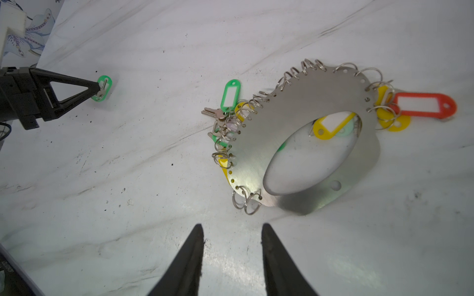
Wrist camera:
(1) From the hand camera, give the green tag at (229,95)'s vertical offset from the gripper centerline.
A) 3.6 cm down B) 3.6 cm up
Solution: B
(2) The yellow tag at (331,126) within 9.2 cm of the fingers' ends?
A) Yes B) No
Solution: B
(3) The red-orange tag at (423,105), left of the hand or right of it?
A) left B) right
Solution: B
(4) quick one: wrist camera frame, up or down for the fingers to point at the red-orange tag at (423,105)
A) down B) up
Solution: B
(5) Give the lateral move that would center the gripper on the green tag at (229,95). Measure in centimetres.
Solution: 0.2 cm to the right
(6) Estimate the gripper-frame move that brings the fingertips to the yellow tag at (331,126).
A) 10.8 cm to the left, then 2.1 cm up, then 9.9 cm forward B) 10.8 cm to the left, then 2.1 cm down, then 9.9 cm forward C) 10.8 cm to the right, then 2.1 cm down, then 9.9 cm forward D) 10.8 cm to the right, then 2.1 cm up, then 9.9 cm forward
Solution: D
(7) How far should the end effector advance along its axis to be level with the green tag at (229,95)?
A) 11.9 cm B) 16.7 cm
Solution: B
